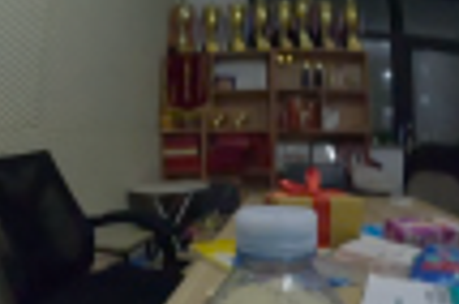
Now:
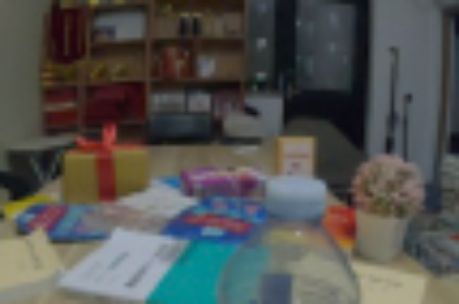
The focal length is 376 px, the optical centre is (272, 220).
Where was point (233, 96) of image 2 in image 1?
[358, 148]
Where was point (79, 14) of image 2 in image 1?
[199, 61]
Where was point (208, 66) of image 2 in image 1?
[332, 118]
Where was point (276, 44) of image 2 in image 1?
[394, 97]
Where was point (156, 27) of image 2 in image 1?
[278, 77]
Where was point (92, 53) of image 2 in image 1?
[214, 100]
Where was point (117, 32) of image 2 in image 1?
[238, 80]
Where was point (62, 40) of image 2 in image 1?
[182, 85]
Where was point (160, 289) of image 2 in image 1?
out of view
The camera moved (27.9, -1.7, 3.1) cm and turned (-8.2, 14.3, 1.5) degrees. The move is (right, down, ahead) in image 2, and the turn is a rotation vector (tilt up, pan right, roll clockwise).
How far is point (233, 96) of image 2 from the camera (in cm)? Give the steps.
In image 1: (358, 148)
Lens distortion: too large to triangulate
Depth by eye ≈ 331.7 cm
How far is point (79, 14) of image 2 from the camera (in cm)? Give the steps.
In image 1: (199, 61)
Lens distortion: too large to triangulate
Depth by eye ≈ 266.0 cm
